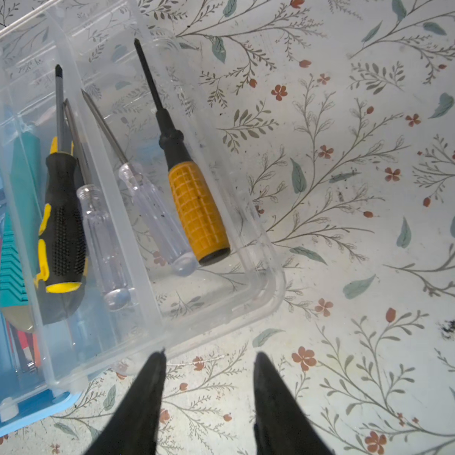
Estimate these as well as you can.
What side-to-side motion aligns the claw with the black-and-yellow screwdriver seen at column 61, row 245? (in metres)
left: 0.082 m
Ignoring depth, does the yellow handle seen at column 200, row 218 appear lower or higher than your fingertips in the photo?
higher
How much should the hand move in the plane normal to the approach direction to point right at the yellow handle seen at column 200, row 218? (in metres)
left: 0.003 m / up: 0.030 m
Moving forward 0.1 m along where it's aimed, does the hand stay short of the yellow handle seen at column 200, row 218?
no
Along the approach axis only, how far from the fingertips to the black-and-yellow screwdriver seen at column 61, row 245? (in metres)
0.064 m
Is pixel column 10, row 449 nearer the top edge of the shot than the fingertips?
no
